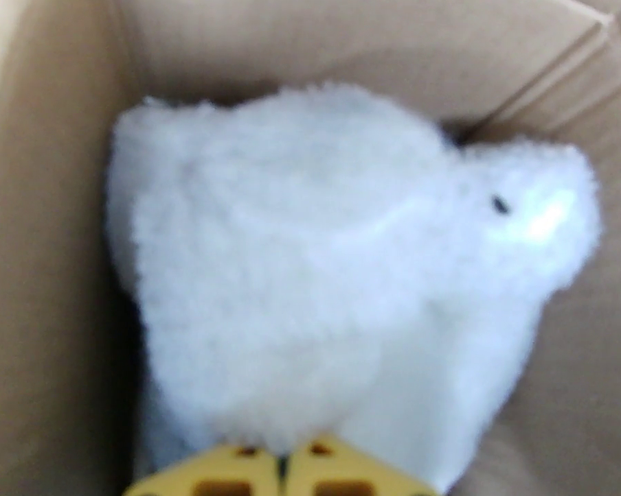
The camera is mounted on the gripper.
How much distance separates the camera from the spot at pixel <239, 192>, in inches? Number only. 3.2
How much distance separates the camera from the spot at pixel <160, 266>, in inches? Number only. 3.3
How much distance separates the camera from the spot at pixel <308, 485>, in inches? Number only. 2.6
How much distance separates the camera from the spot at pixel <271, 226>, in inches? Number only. 3.2
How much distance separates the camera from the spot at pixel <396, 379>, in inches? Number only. 3.5
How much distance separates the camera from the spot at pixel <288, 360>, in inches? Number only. 3.3
